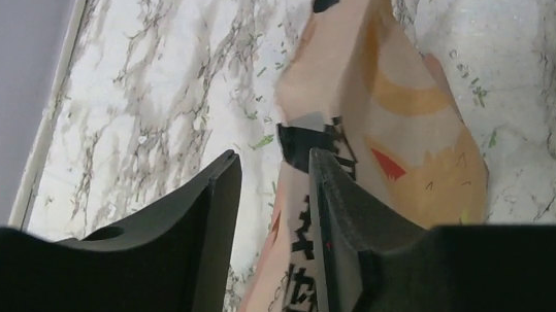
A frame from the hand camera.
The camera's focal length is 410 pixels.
how far the bag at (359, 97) from gripper fingers
Roughly is fine. Tell me briefly.
Answer:
Distance from the fingertips to the bag: 2 inches.
